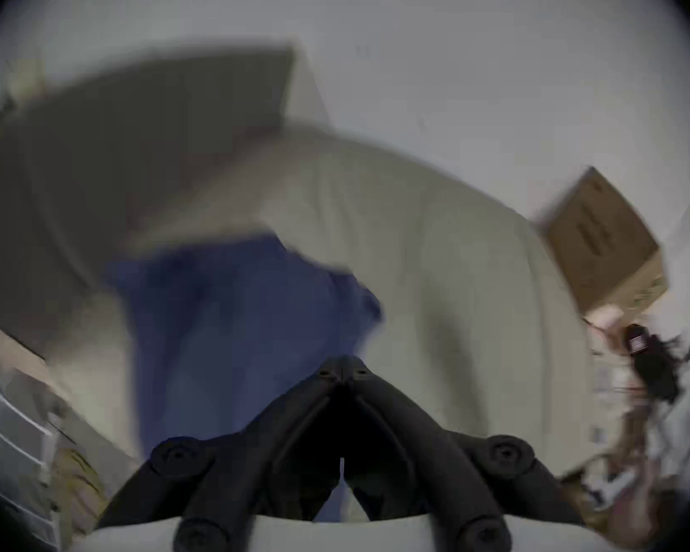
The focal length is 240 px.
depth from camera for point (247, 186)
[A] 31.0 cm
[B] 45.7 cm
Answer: B
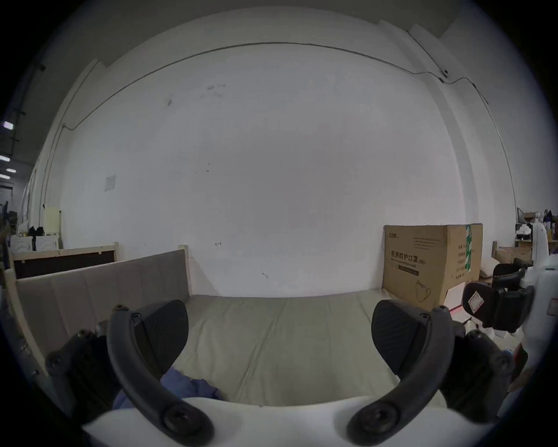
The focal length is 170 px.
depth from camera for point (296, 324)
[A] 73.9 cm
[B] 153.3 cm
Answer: A
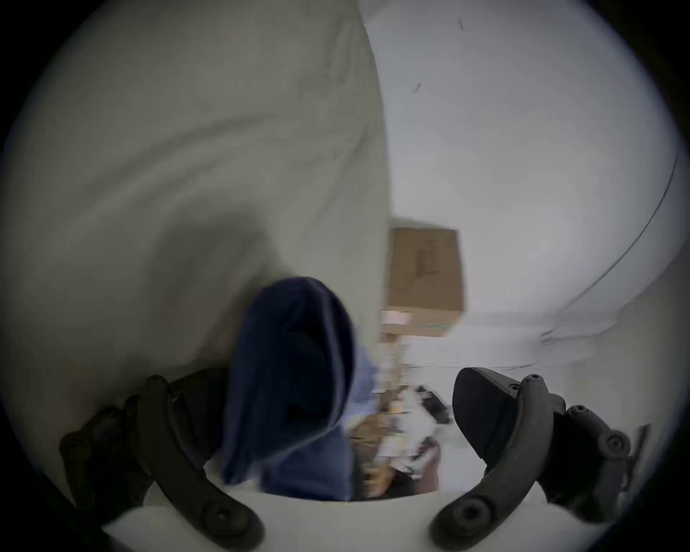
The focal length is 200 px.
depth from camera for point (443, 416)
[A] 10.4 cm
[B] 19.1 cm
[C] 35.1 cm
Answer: C
